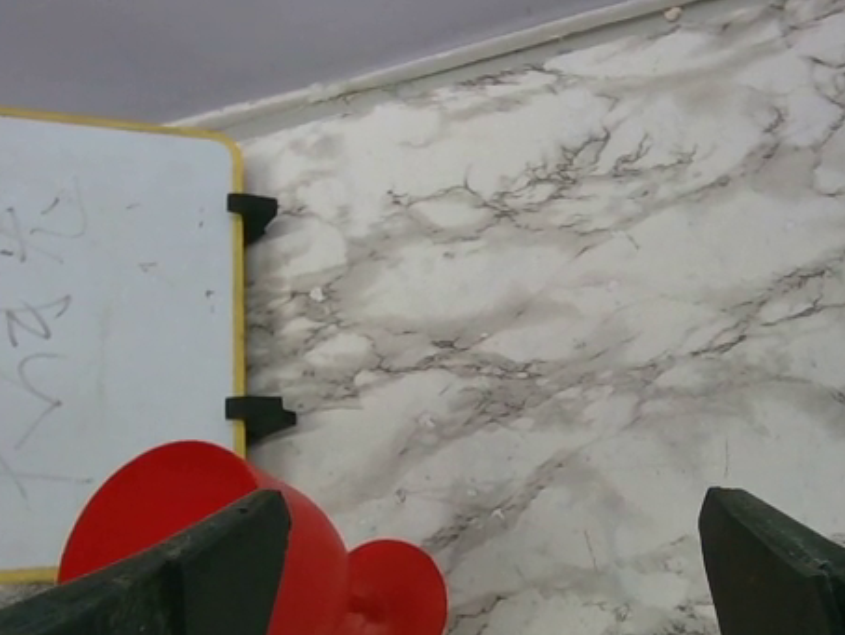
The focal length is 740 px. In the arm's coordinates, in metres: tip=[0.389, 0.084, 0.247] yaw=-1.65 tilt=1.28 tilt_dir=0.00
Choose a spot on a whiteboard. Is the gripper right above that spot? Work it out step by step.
Whiteboard: pixel (86, 241)
Spot straight below the gripper: (633, 625)
Offset right in the picture ≈ -0.301 m
Offset up in the picture ≈ 0.224 m
Picture right, in the arm's axes = (cos(yaw), sin(yaw)) = (cos(-1.65), sin(-1.65)) = (-0.079, -0.997)
Picture up, in the arm's axes = (-sin(yaw), cos(yaw)) = (0.997, -0.079)
Move = offset right × picture right + offset up × picture up = -0.301 × (-0.079, -0.997) + 0.224 × (0.997, -0.079) = (0.247, 0.282) m
Goal = tip + move = (0.389, 0.084) + (0.247, 0.282) = (0.636, 0.366) m
Distance to move = √(0.247² + 0.282²) = 0.375 m
Lined up (within 0.02 m)? 0.375 ≥ 0.02, so no
